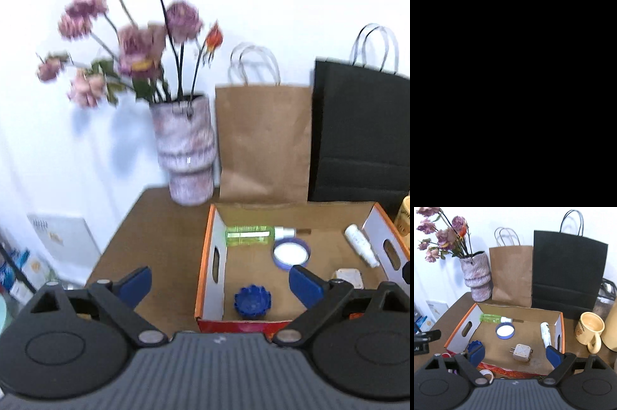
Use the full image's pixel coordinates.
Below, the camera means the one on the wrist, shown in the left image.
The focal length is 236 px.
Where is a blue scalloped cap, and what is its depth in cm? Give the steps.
Pixel: (251, 301)
Opposite edges: (233, 301), (271, 301)
Apparent size = 271 - 233 = 38 px
Physical size: about 5.3 cm
Depth = focal length * physical size / apparent size = 236 * 5.3 / 38 = 32.9 cm
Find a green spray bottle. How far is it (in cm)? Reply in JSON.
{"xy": [248, 235], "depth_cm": 42.2}
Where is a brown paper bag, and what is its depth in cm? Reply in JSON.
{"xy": [263, 139], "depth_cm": 47.7}
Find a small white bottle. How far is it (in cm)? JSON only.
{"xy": [361, 246], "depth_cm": 37.2}
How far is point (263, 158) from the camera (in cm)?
49.8
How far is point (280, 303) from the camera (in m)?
0.328
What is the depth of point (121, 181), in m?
0.683
